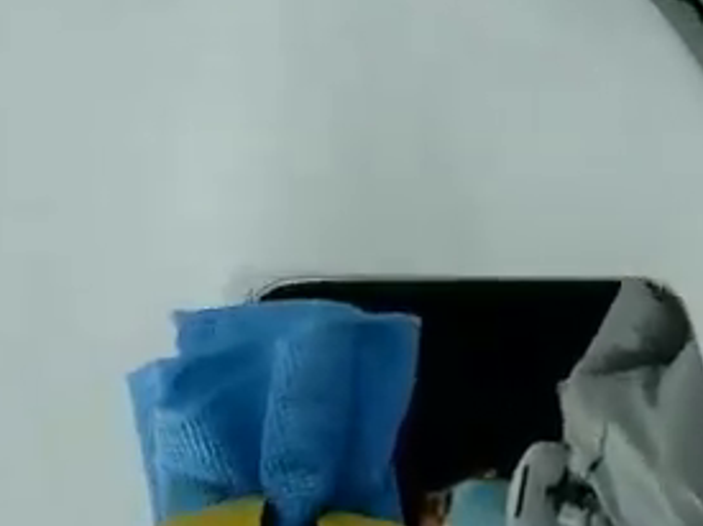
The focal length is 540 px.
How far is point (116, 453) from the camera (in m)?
0.15
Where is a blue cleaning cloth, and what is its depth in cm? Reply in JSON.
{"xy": [279, 404], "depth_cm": 11.9}
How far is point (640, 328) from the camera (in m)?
0.16
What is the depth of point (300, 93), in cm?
21.3
